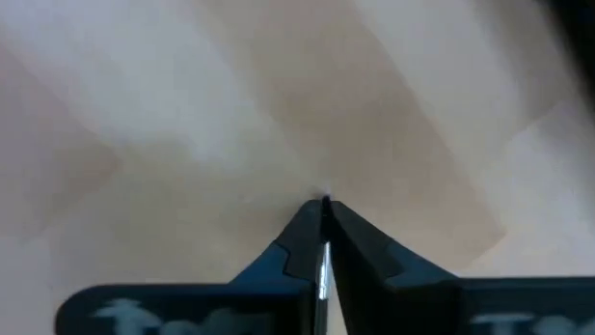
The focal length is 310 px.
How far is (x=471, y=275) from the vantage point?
12.1cm

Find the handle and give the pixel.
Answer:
[324, 258]

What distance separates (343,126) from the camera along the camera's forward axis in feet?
0.334

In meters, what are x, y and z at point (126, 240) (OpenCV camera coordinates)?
(-0.055, 0.024, 0.101)

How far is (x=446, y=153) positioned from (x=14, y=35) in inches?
5.31

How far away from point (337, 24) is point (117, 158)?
0.078 meters

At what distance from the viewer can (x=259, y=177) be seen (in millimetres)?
102

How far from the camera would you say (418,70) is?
101 mm

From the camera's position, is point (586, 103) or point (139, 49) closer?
point (139, 49)

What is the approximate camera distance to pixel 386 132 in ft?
0.341

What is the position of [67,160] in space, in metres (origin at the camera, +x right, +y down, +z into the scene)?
(-0.069, -0.002, 0.093)

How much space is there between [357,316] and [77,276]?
0.090 m

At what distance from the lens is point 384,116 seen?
0.103 metres

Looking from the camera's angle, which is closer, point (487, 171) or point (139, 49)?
point (139, 49)

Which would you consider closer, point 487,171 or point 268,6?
point 268,6

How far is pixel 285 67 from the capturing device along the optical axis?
9.5cm

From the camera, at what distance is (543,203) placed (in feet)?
0.386

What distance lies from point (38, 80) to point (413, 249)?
0.430 feet
